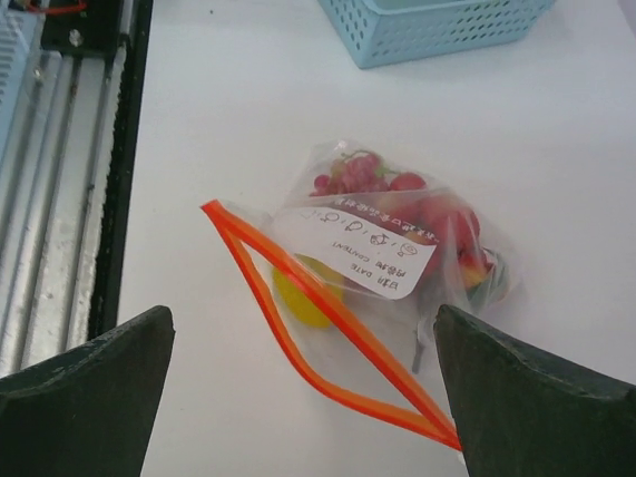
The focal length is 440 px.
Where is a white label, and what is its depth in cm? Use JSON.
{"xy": [372, 251], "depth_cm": 26.6}
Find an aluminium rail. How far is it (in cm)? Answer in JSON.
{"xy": [16, 167], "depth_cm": 38.3}
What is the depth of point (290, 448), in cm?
34.0
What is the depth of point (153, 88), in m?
0.45
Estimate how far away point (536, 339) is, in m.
0.42
